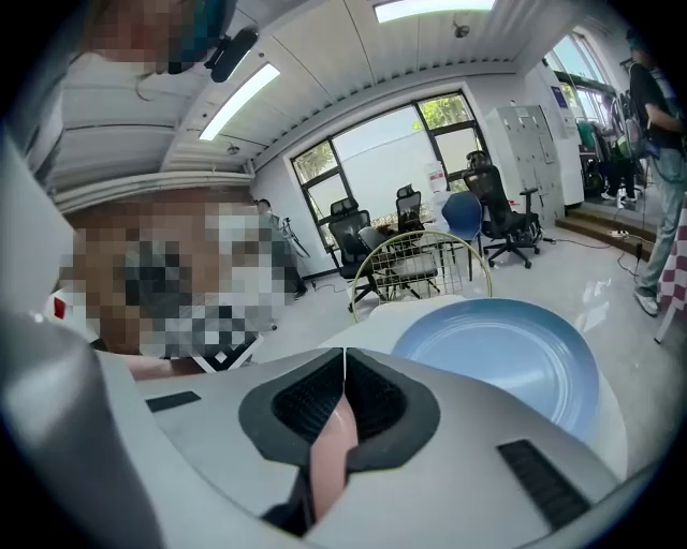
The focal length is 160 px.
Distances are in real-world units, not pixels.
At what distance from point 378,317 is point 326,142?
3.383 metres

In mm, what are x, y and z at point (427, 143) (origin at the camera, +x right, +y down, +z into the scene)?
(1368, -2061, 2129)

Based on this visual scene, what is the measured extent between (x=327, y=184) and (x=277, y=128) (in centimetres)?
139.7

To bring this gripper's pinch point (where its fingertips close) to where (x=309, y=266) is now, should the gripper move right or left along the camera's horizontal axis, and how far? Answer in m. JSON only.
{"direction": "left", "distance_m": 0.756}

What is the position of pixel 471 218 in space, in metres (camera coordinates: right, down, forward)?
(1.267, -0.490, 1.347)

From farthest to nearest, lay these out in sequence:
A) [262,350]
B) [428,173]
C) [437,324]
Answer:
[428,173], [262,350], [437,324]

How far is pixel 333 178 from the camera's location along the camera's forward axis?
9.388 feet

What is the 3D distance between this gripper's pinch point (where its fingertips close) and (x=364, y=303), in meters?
1.656

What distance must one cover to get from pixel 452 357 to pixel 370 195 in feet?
9.696

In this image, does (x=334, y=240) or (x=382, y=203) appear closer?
(x=382, y=203)

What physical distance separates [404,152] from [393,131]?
1.415 feet

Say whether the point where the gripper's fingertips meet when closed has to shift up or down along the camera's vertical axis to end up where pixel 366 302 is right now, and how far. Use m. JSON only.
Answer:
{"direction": "down", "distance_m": 0.335}

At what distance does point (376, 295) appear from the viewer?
1.780m

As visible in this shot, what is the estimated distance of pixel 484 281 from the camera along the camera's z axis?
1.217 meters

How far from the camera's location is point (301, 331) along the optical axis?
1622 millimetres

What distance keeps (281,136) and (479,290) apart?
3784mm

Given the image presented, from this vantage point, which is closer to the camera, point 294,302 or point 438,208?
point 438,208

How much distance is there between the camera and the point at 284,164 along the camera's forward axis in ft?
9.066

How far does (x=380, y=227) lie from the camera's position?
2771mm

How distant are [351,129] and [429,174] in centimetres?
166.1

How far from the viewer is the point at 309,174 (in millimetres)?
2960

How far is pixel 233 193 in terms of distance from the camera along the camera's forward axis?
271.7 centimetres

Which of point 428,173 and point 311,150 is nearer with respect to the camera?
point 428,173

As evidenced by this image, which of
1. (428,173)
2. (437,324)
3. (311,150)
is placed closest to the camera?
(437,324)

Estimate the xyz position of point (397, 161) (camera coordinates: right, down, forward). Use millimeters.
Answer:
(891, -1801, 2403)

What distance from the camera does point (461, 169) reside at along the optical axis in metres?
2.114

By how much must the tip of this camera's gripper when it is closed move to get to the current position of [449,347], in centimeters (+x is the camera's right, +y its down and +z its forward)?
(15.7, 6.4, 9.0)
